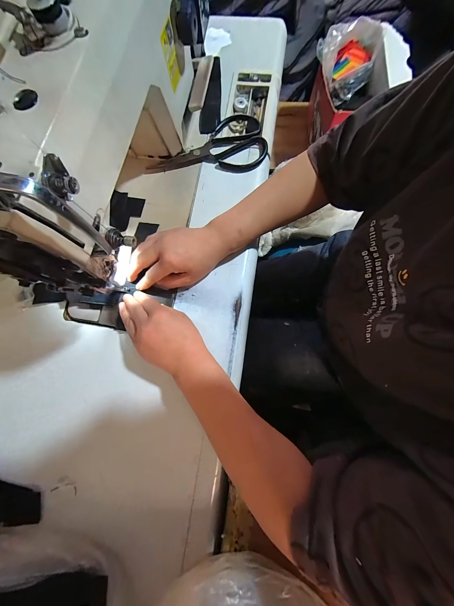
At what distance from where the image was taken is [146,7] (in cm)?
26.6

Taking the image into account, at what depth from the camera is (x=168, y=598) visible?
0.255 meters

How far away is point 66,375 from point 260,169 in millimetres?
493

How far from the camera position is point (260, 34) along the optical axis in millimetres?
499

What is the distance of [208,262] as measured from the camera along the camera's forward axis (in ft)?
1.115

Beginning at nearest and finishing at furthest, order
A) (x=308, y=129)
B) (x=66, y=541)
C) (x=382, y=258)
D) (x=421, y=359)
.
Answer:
1. (x=421, y=359)
2. (x=382, y=258)
3. (x=66, y=541)
4. (x=308, y=129)

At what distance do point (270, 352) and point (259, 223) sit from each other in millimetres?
241

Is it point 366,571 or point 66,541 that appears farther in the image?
point 66,541

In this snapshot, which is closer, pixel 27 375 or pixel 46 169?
pixel 46 169

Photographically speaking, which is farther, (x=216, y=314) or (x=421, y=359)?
(x=216, y=314)

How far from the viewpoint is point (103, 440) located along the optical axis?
0.341m

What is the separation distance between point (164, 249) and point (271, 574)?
0.421 m

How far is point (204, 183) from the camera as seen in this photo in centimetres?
40.7

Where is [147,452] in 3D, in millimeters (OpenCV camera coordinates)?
(-118, 224, 334)

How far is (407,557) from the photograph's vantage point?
0.159 meters

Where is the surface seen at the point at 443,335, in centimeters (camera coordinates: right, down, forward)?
(17.8, 2.7, 18.4)

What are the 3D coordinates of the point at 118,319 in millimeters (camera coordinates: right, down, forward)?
(-182, 27, 374)

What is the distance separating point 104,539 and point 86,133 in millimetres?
486

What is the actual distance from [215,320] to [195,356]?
0.079m

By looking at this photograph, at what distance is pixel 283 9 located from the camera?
1070 millimetres

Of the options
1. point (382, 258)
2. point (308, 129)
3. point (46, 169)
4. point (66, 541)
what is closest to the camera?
point (46, 169)

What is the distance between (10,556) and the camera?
0.956 feet

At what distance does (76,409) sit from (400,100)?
581 millimetres
